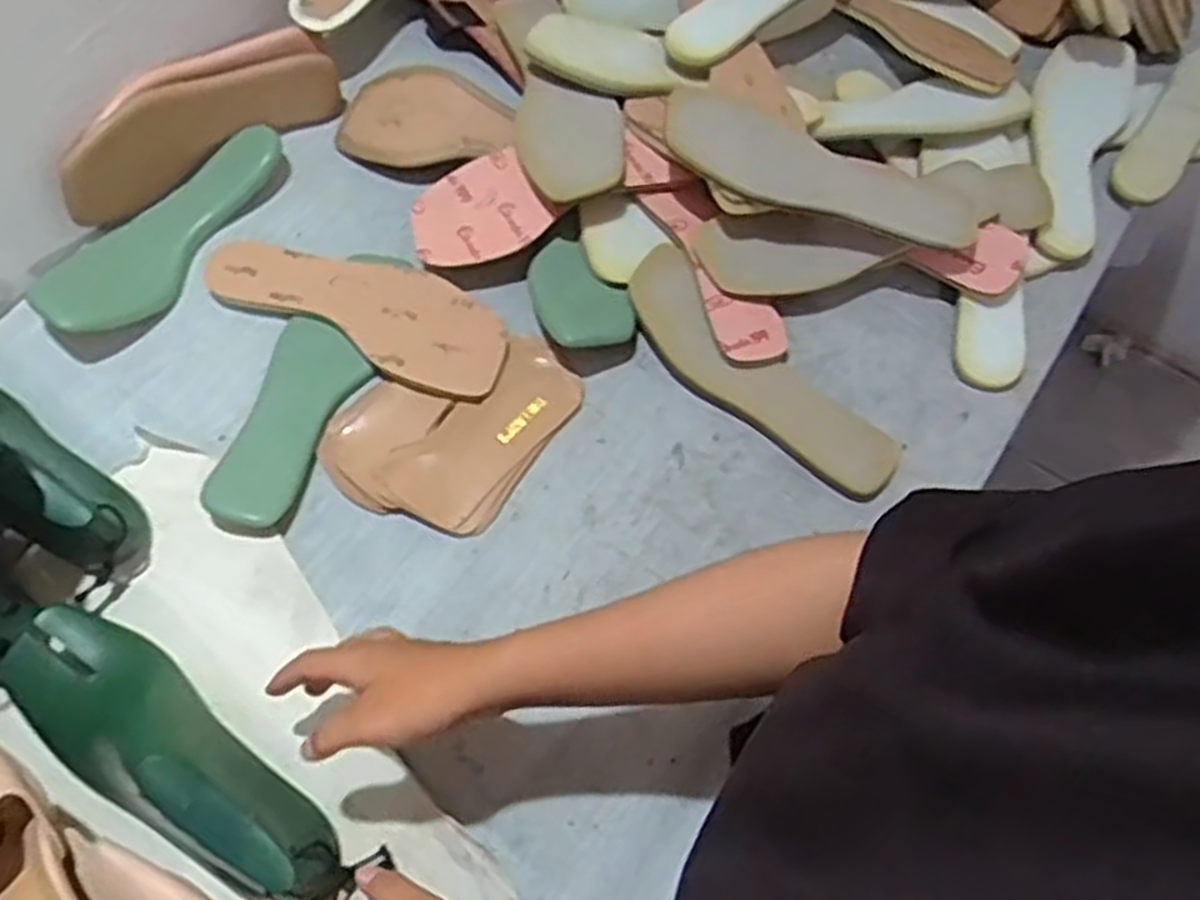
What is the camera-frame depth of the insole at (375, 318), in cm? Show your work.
Edges: (218, 248), (499, 374)
Actual size across the line of sight: about 23.9 cm
Apparent size = sqrt((499 - 218)^2 + (374 - 248)^2) = 308 px
Focal length: about 930 px
Distance = focal length * actual size / apparent size = 930 * 23.9 / 308 = 72.2 cm
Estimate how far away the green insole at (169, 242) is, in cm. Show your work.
Edges: (46, 323), (283, 150)
Actual size across the line of sight: about 23.3 cm
Apparent size = sqrt((283 - 46)^2 + (323 - 150)^2) = 293 px
Distance = focal length * actual size / apparent size = 930 * 23.3 / 293 = 74.0 cm
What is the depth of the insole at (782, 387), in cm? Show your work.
Edges: (635, 272), (880, 492)
Actual size across the line of sight: about 24.9 cm
Apparent size = sqrt((880 - 635)^2 + (492 - 272)^2) = 329 px
Distance = focal length * actual size / apparent size = 930 * 24.9 / 329 = 70.4 cm
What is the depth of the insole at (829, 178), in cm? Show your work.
Edges: (666, 116), (969, 246)
Actual size across the line of sight: about 25.1 cm
Apparent size = sqrt((969 - 666)^2 + (246 - 116)^2) = 330 px
Distance = focal length * actual size / apparent size = 930 * 25.1 / 330 = 70.7 cm
